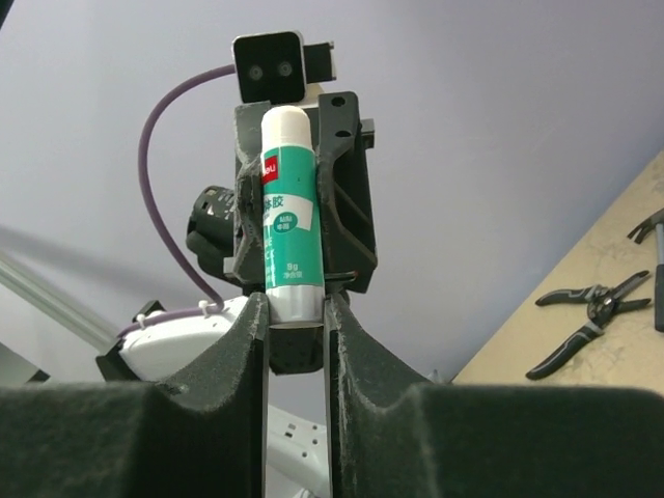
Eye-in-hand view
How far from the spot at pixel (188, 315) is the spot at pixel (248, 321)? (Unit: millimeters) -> 338mm or so.
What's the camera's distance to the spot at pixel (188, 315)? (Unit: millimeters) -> Approximately 427mm.
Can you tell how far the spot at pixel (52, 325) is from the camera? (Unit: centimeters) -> The spot at pixel (52, 325) sits about 102.2cm away.
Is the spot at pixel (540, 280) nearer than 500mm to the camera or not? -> Nope.
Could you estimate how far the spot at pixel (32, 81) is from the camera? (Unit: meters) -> About 0.707m from the camera.
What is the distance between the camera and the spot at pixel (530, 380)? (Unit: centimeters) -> I'd estimate 55.9cm.
